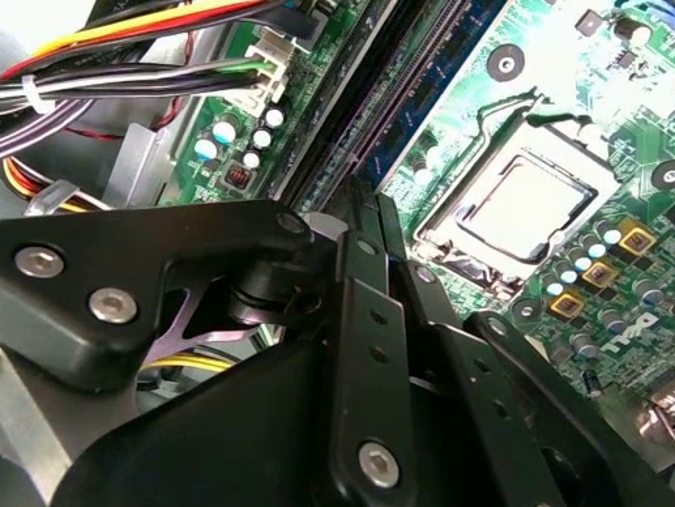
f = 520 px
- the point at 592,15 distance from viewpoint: 156 millimeters
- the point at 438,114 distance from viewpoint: 177 millimeters
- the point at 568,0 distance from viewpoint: 156 millimeters
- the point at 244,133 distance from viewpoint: 178 millimeters
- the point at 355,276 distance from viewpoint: 107 millimeters
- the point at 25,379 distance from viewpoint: 68 millimeters
